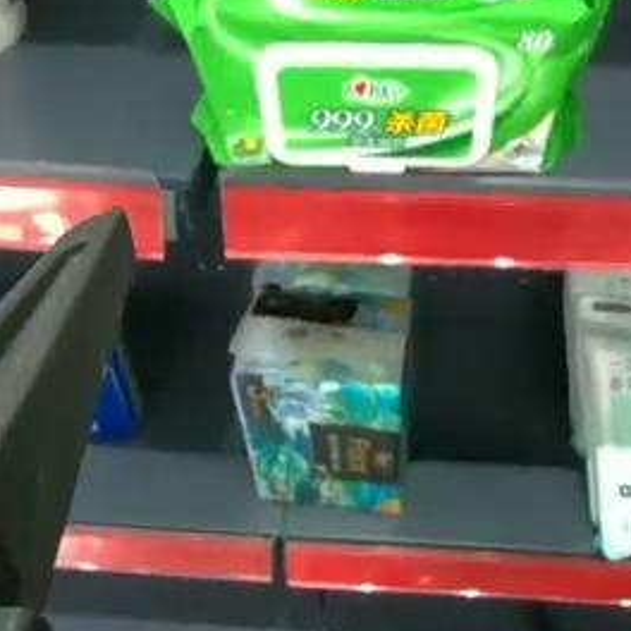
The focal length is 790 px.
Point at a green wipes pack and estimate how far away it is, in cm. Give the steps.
Position in the image: (388, 60)
Opposite edges: (198, 64), (587, 59)
Size in pixels = √((587 − 198)² + (64 − 59)²) = 389 px
Real size ≈ 18.7 cm
Depth = focal length × real size / size in pixels = 790 × 18.7 / 389 = 38.0 cm
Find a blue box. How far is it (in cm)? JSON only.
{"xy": [118, 419], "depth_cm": 75.4}
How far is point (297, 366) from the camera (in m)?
0.59
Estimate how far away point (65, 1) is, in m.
0.59
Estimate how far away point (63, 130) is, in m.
0.45
